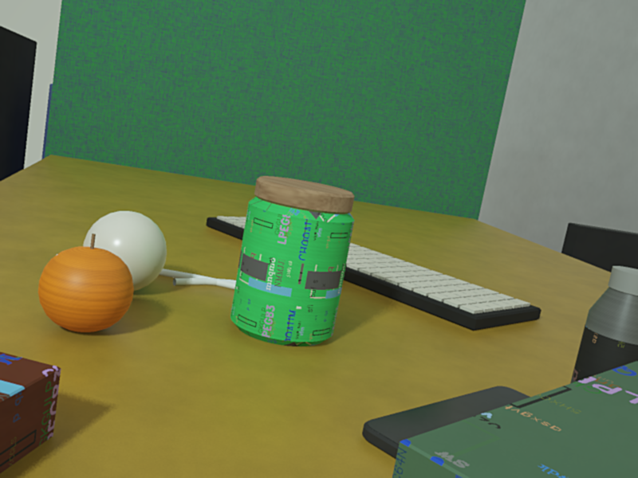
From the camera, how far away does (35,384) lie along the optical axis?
0.291 metres

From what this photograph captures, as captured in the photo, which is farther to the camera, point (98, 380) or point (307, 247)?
point (307, 247)

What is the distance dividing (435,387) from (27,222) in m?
0.512

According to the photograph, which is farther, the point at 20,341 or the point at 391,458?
the point at 20,341

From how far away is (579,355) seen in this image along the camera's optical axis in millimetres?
455

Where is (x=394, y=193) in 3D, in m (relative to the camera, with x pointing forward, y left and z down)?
(1.646, -0.183, -0.110)

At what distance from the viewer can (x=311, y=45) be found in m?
1.530

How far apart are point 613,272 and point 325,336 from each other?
20.7cm

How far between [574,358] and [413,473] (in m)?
0.441

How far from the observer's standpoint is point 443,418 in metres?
0.397

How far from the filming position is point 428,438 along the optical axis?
219 mm

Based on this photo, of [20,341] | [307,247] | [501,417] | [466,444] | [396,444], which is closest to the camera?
[466,444]

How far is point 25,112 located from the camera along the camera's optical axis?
2.661m

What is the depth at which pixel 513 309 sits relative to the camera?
2.269ft

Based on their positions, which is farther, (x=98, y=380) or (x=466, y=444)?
(x=98, y=380)

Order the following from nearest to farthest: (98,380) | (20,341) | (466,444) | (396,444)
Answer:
(466,444)
(396,444)
(98,380)
(20,341)

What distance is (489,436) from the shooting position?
228 mm

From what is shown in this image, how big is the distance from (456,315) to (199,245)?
0.318 metres

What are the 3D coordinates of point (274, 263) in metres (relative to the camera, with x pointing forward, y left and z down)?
(0.485, 0.032, 0.017)

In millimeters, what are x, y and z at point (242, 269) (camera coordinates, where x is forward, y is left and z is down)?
(505, 57, 23)

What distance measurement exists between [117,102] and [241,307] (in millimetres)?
1086

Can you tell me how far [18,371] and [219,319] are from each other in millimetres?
243

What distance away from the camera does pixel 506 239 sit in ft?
4.592
